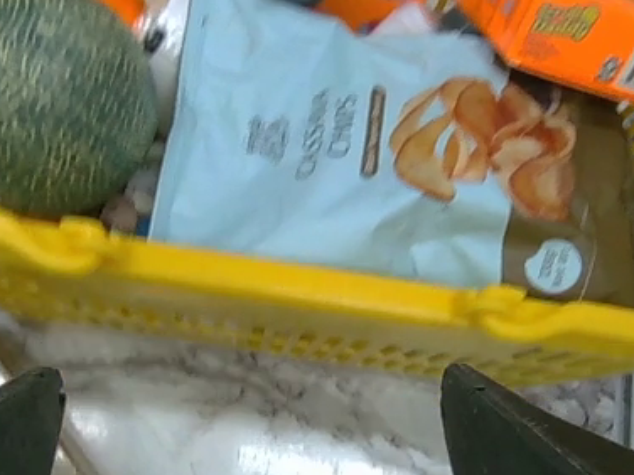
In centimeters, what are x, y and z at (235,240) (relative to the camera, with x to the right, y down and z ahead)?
(-4.3, 0.2, 34.3)

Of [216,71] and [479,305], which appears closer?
[479,305]

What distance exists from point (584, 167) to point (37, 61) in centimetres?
28.2

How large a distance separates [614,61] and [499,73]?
0.059m

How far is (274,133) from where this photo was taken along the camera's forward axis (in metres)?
0.376

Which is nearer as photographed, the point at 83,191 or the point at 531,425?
the point at 531,425

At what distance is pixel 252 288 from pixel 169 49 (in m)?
0.202

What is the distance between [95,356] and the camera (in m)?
0.451

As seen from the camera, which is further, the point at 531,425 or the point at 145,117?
the point at 145,117

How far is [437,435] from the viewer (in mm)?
464

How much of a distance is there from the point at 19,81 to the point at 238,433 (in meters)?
0.268

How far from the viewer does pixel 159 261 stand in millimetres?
238

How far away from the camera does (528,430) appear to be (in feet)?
0.334

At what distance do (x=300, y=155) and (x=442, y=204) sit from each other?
0.265ft

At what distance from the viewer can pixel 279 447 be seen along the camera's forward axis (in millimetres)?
445

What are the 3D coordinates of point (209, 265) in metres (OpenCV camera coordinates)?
(-0.039, 0.010, 0.241)

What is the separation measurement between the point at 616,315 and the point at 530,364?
130 millimetres

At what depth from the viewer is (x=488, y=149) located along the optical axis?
0.346m

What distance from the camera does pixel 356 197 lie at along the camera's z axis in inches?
13.18

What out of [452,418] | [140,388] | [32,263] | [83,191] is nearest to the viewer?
[452,418]

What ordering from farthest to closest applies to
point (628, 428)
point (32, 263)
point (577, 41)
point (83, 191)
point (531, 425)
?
point (628, 428) > point (577, 41) > point (83, 191) > point (32, 263) > point (531, 425)

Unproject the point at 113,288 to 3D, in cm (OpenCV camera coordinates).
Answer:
(-9.8, 2.5, 31.2)

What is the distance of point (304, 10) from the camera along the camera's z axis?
16.52 inches
